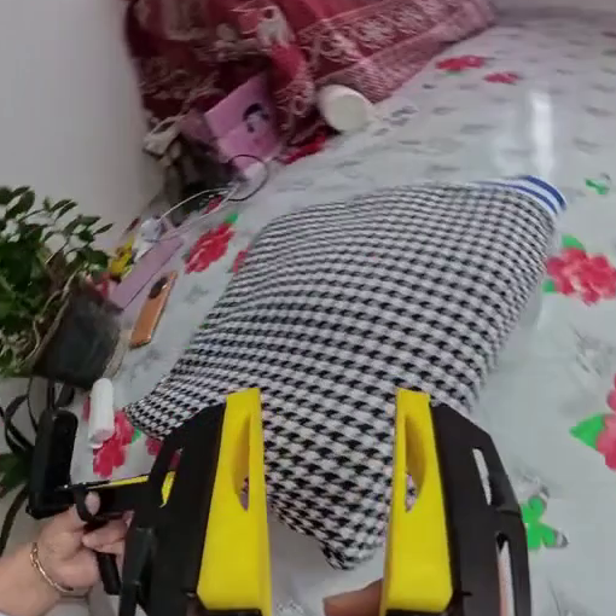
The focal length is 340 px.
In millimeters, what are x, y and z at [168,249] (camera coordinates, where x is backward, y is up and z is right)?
(-854, 164, -357)

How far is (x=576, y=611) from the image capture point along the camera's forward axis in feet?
0.461

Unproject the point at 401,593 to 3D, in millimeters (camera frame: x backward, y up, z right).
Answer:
(-47, -52, 18)

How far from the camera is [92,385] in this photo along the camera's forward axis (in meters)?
0.658

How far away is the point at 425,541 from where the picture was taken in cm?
5.7

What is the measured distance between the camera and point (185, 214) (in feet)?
3.145

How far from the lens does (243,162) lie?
0.865 m

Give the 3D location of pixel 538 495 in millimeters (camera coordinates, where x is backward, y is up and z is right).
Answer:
(-216, -145, 198)

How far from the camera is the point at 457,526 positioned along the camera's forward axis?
6.0 centimetres

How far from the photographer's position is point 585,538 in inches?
6.98

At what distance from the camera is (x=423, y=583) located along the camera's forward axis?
0.048 metres

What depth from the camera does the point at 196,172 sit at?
953 mm
